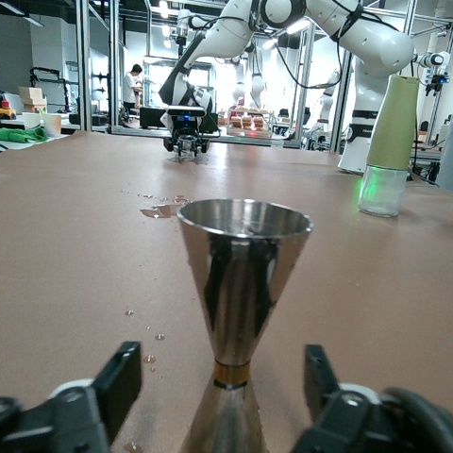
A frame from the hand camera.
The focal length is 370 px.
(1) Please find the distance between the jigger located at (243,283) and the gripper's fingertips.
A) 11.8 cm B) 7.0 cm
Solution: B)
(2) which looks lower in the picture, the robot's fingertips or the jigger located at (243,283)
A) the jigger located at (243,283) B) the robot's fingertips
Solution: B)
